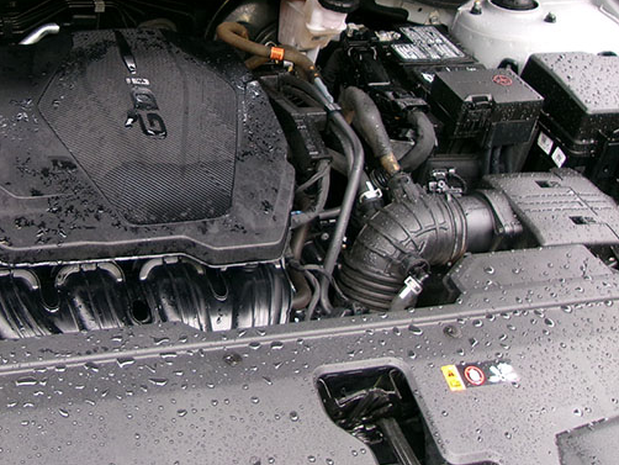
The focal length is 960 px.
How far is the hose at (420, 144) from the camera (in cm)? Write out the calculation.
Edge pixels: (418, 108), (409, 173)
Real size ≈ 8.9 cm
Apparent size = sqrt((418 - 409)^2 + (173 - 108)^2) = 66 px
Depth = focal length * real size / apparent size = 960 * 8.9 / 66 = 129.5 cm
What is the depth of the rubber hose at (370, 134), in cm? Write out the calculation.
Edge pixels: (343, 89), (401, 170)
Real size ≈ 13.3 cm
Apparent size = sqrt((401 - 343)^2 + (170 - 89)^2) = 100 px
Depth = focal length * real size / apparent size = 960 * 13.3 / 100 = 127.7 cm
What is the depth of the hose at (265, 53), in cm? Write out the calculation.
Edge pixels: (216, 31), (314, 75)
Real size ≈ 15.8 cm
Apparent size = sqrt((314 - 216)^2 + (75 - 31)^2) = 107 px
Depth = focal length * real size / apparent size = 960 * 15.8 / 107 = 141.8 cm
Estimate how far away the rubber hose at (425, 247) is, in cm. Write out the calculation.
Edge pixels: (337, 290), (504, 196)
Real size ≈ 23.8 cm
Apparent size = sqrt((504 - 337)^2 + (290 - 196)^2) = 192 px
Depth = focal length * real size / apparent size = 960 * 23.8 / 192 = 119.0 cm
